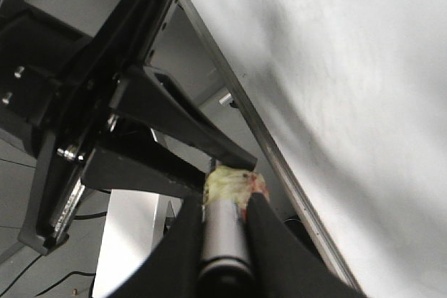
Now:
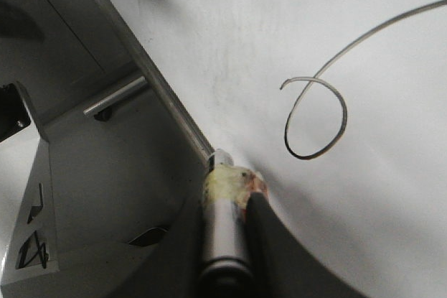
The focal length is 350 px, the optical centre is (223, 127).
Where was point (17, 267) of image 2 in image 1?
hidden
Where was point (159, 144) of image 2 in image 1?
hidden
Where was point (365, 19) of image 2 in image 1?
out of view
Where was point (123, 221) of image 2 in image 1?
hidden
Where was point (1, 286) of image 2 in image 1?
hidden
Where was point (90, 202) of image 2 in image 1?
hidden
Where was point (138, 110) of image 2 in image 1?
hidden
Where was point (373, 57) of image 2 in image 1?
out of view
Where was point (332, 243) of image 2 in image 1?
out of view
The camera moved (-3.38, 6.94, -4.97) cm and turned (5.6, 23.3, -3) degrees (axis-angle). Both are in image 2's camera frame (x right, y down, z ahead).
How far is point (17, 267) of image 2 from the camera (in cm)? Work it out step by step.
Match in image 1: hidden, so can't triangulate
Estimated depth: about 49.3 cm
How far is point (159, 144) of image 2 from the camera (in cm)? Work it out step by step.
Match in image 1: hidden, so can't triangulate
Estimated depth: about 132.8 cm
